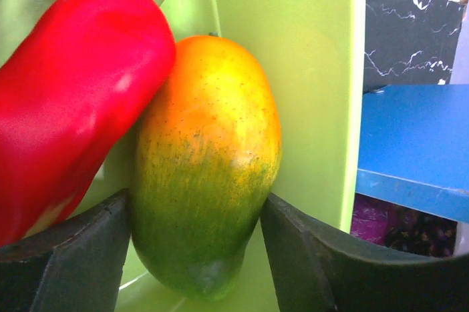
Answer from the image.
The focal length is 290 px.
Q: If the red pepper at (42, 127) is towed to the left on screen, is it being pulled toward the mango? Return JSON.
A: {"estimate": "no"}
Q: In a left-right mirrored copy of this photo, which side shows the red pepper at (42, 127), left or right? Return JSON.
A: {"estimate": "right"}
